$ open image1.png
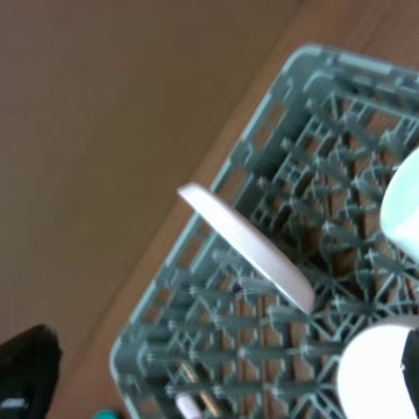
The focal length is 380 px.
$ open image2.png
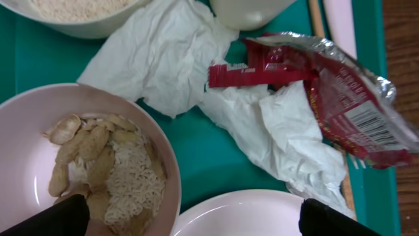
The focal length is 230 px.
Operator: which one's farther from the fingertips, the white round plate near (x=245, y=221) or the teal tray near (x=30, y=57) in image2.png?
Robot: teal tray
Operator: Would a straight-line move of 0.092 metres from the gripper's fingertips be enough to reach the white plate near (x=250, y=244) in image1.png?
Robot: no
